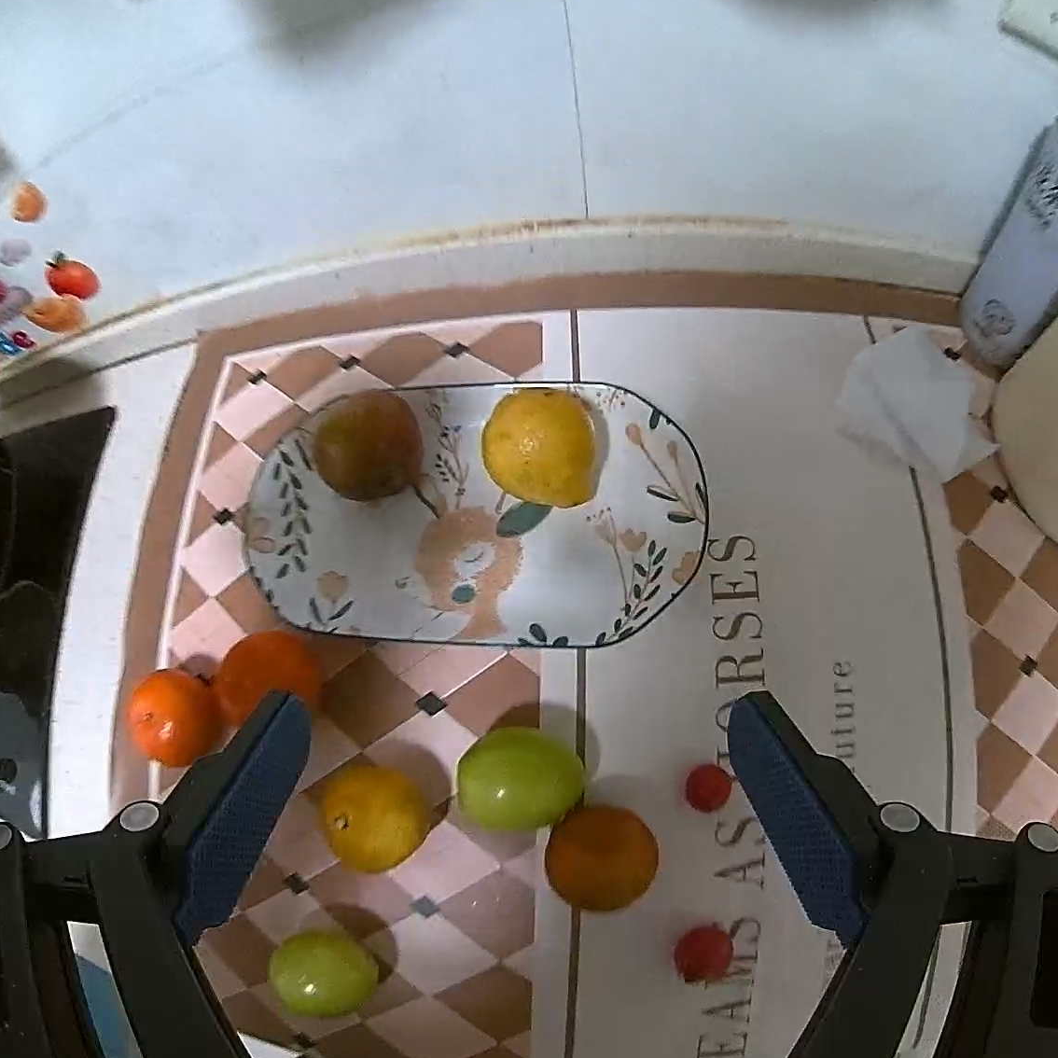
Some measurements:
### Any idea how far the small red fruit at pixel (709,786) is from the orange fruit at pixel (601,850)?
67 mm.

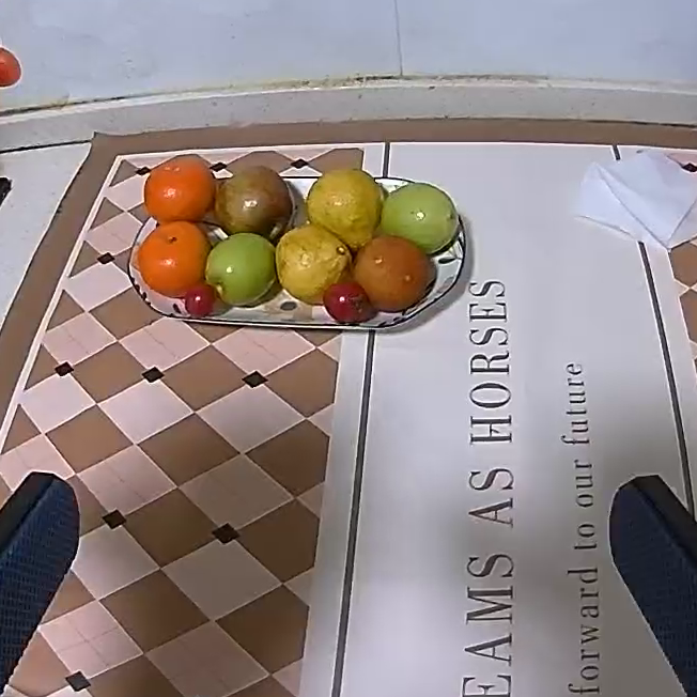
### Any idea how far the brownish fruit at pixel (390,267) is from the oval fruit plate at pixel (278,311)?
101 mm.

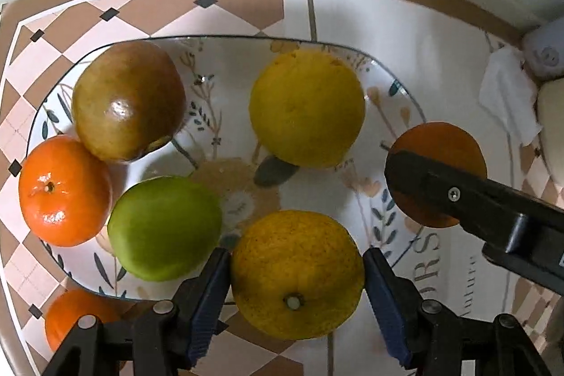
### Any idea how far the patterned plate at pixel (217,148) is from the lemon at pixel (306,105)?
73 mm.

